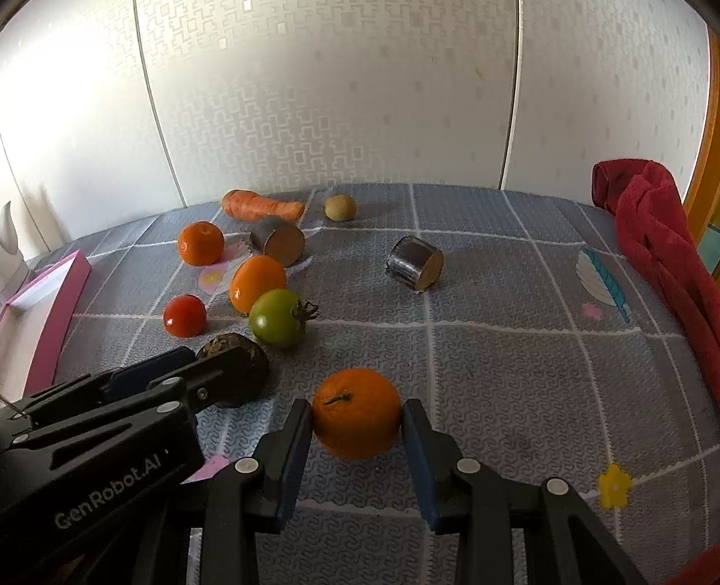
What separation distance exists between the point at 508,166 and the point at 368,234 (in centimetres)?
20.1

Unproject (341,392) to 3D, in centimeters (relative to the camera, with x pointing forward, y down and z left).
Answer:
(11.5, 3.9, 0.7)

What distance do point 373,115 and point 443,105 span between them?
74 millimetres

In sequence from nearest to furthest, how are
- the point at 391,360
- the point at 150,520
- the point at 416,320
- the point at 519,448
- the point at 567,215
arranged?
the point at 150,520
the point at 519,448
the point at 391,360
the point at 416,320
the point at 567,215

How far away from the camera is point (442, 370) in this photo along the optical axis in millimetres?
158

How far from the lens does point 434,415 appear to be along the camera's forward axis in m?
0.14

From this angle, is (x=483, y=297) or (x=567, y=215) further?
(x=567, y=215)

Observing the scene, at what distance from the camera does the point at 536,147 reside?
28.6 centimetres

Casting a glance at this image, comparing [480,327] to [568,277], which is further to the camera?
[568,277]

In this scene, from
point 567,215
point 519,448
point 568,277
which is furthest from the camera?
point 567,215

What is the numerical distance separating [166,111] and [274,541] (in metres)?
0.41

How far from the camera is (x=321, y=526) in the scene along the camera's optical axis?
103 millimetres

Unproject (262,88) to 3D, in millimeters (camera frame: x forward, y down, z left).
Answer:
(258, -217, 99)

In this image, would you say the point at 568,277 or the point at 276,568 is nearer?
the point at 276,568

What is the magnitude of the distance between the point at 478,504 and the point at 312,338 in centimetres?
13.8

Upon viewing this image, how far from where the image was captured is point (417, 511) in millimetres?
106

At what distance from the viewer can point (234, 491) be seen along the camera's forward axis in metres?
0.06

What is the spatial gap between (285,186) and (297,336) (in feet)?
0.78

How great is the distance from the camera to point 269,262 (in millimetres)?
190

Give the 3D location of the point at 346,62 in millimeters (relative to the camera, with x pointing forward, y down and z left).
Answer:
(241, -230, 13)

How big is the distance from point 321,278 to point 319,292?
1.4 centimetres

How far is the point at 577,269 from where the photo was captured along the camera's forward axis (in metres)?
0.22

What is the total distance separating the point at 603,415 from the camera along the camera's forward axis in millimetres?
126
